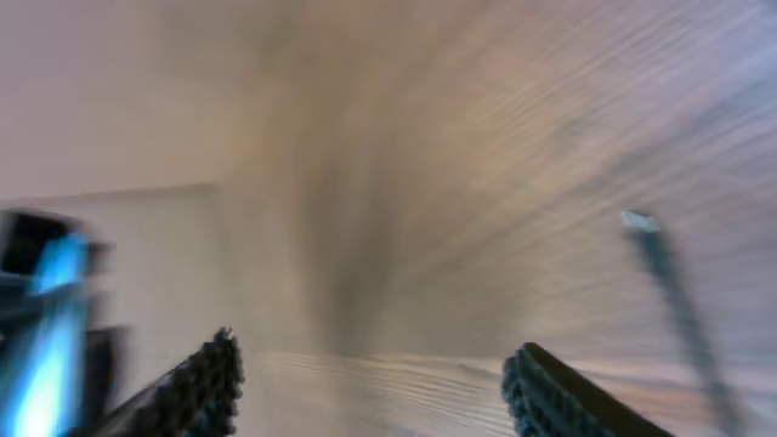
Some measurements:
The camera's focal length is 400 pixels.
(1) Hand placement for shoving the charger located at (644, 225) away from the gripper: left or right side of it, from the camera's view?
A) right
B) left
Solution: B)
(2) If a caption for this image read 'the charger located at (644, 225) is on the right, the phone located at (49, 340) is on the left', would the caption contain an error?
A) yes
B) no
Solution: B)
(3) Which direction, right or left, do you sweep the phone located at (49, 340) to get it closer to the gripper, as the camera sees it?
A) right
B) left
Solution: A)
